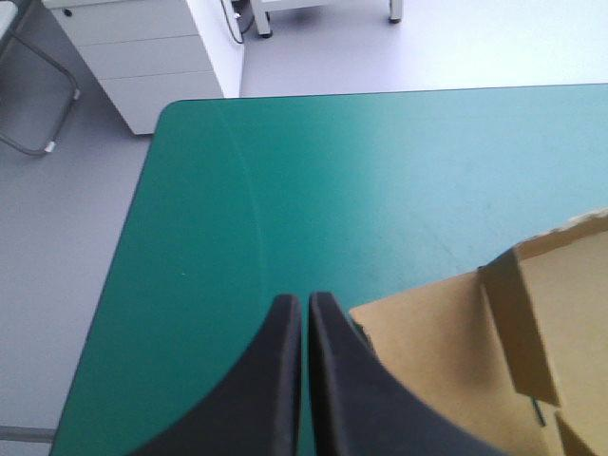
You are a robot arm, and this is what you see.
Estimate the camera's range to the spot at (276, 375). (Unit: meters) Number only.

0.079

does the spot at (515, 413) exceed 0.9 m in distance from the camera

no

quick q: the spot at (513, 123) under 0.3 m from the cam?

no

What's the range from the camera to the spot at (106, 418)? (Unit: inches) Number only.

18.3

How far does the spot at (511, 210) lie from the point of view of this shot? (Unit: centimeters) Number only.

54.4

